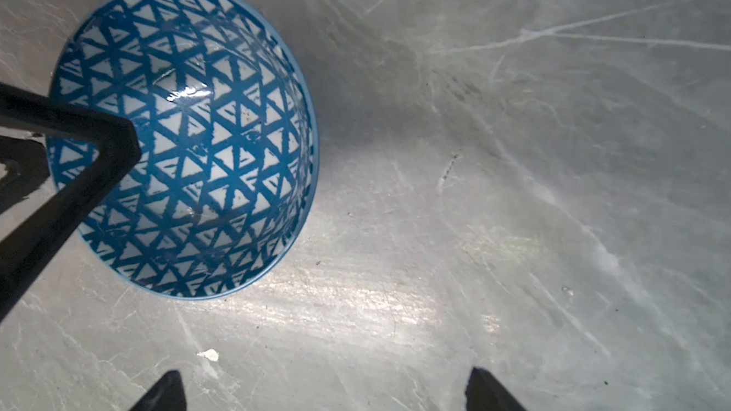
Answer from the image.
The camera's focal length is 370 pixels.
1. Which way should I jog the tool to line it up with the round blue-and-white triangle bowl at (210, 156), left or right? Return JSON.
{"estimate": "left"}
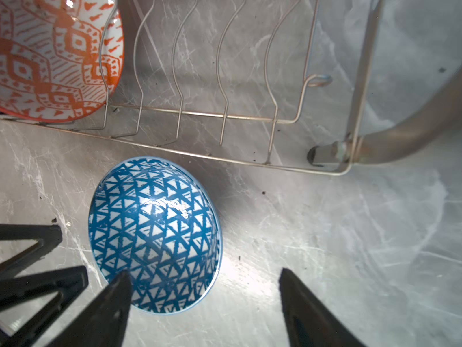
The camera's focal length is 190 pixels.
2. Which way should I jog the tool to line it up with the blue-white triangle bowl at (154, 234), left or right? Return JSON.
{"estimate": "left"}
